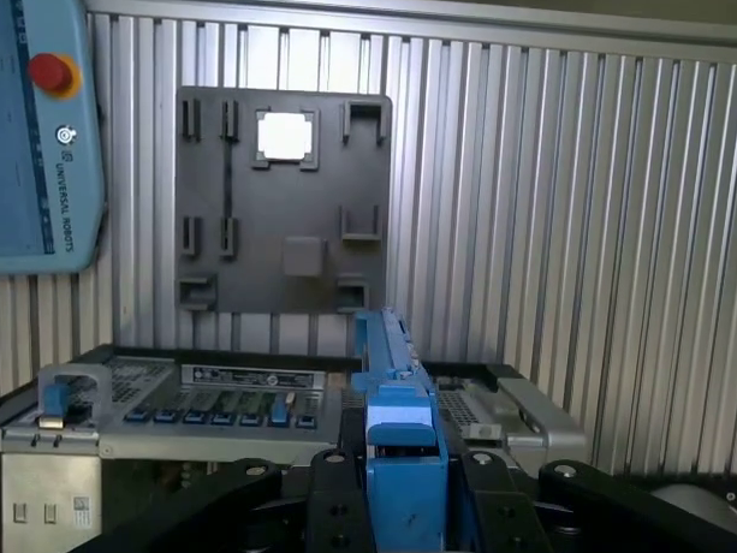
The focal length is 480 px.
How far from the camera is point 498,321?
494 millimetres

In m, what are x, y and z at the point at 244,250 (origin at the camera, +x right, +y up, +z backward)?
(-0.121, 0.025, -0.462)

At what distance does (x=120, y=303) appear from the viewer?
1.516 feet

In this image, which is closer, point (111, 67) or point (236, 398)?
point (236, 398)

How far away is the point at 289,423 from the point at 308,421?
1.4cm

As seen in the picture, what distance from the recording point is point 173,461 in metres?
0.411

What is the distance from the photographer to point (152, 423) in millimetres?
330

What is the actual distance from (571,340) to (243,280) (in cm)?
34.8

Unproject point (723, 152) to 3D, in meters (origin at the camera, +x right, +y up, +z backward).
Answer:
(0.374, 0.131, -0.500)

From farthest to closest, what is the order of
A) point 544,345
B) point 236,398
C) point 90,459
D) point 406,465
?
point 544,345 > point 236,398 > point 90,459 > point 406,465

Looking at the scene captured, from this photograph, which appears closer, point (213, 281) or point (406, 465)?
point (406, 465)

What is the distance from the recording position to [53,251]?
1.394 feet

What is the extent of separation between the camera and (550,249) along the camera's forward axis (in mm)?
492

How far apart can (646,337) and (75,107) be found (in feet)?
1.979

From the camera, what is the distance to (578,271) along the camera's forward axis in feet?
1.639

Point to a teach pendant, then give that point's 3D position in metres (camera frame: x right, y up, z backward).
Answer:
(31, 129), at (-0.294, 0.129, -0.405)

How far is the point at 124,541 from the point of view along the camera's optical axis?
0.249 feet

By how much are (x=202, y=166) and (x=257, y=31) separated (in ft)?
0.455
